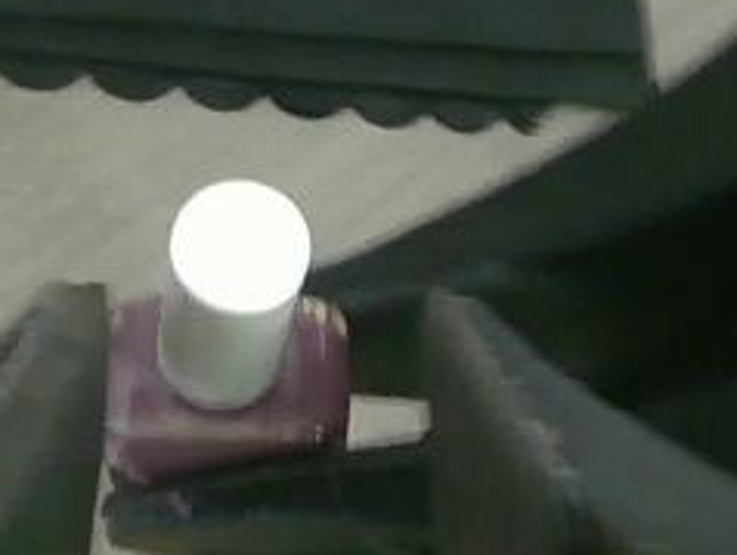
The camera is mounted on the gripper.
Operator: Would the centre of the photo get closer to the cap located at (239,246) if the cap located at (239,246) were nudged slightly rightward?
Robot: yes
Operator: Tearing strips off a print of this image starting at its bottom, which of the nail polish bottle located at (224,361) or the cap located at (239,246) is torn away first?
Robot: the nail polish bottle
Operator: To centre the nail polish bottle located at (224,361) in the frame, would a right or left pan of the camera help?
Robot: left
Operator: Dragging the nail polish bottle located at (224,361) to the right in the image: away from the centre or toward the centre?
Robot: toward the centre
